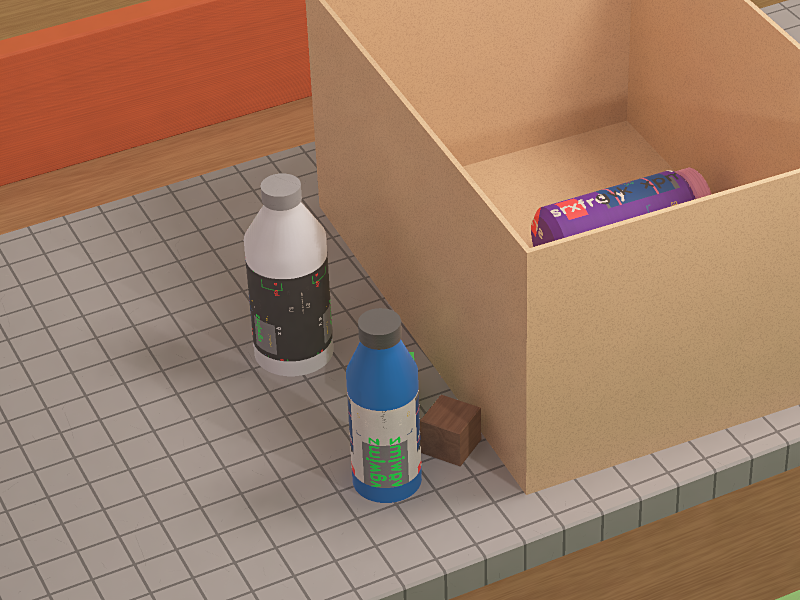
> How far does the cube at (450, 430) sit from the bottle at (288, 282)? (Unit: centimetres) A rough figure will do. Say it as you would aloud.
Seventeen centimetres
> What depth does the camera see the bottle at (288, 282) at? (Unit: centimetres) A rough figure will do. Say it as you would aloud.
One hundred sixty-seven centimetres
> how far is pixel (535, 226) from pixel (437, 128) in real life
(Unit: centimetres) A rough figure will do. Say it as you would aloud.
Sixteen centimetres
> From this vantage point, how far off is pixel (87, 76)? (Unit: centimetres) A rough figure will do. Say it as you would aloud.
Three hundred thirty-three centimetres
> More than 240 centimetres between the camera and the cube at (450, 430)?
No
> does pixel (389, 252) sit further than 90 centimetres away from the lens
Yes
> Which of these two is further from the camera: pixel (729, 219), pixel (535, 226)?
Pixel (535, 226)
> Pixel (437, 128) — depth? (Unit: centimetres) A rough figure will do. Say it as you would aloud.
One hundred ninety centimetres
